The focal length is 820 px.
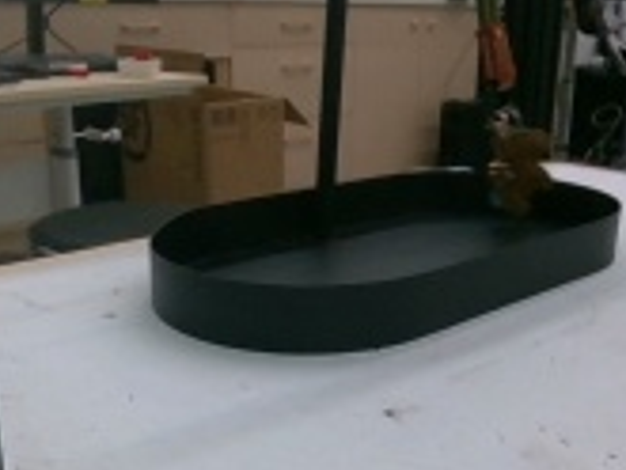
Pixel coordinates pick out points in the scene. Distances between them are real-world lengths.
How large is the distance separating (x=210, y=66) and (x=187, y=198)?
0.431 m

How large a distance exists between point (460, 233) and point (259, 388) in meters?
0.259

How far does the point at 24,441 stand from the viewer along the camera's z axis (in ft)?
0.859

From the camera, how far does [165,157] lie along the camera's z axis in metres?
2.455

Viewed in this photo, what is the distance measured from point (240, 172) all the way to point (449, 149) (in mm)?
1430

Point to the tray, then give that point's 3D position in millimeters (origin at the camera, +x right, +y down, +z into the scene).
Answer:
(385,286), at (30, 21, 337)

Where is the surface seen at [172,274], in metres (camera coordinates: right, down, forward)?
(-0.060, 0.017, 0.353)

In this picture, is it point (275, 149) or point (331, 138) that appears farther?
point (275, 149)

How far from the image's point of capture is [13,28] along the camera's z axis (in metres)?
2.056

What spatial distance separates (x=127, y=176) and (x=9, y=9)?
698 millimetres

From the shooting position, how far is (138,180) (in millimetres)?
2576

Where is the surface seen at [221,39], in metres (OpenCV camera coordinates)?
(-0.304, -0.648, 2.790)

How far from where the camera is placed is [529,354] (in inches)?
13.38

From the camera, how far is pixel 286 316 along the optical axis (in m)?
0.331

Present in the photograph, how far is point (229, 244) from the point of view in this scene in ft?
1.527

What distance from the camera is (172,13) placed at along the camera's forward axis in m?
2.647

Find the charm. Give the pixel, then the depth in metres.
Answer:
(521, 172), 0.528 metres

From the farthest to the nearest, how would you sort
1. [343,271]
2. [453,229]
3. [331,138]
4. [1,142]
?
[1,142]
[453,229]
[331,138]
[343,271]

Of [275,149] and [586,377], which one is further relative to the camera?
[275,149]
